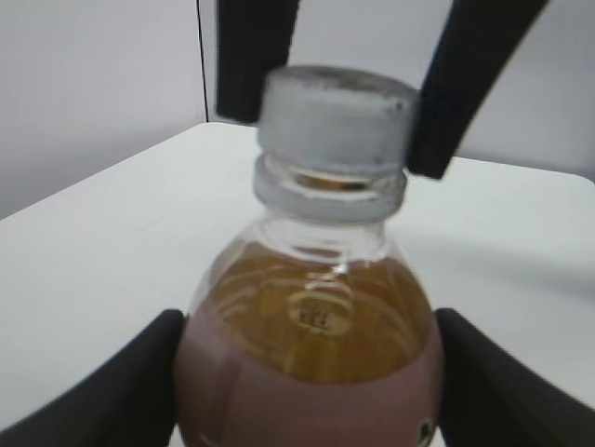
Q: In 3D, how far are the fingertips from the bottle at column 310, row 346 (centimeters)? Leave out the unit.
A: 2.8
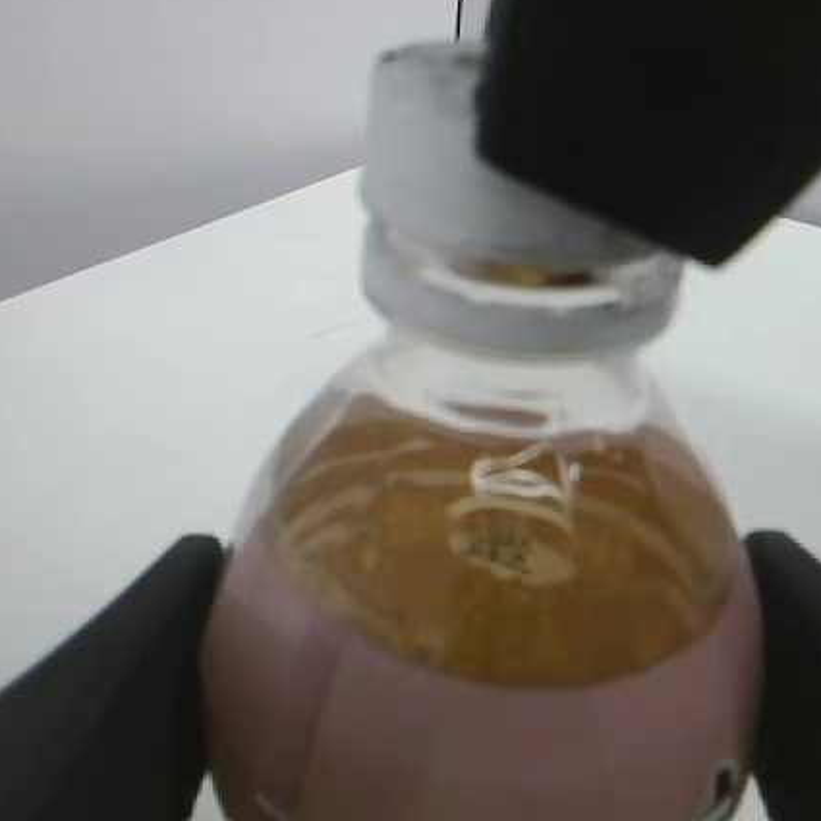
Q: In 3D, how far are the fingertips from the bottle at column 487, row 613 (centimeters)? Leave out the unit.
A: 3.5
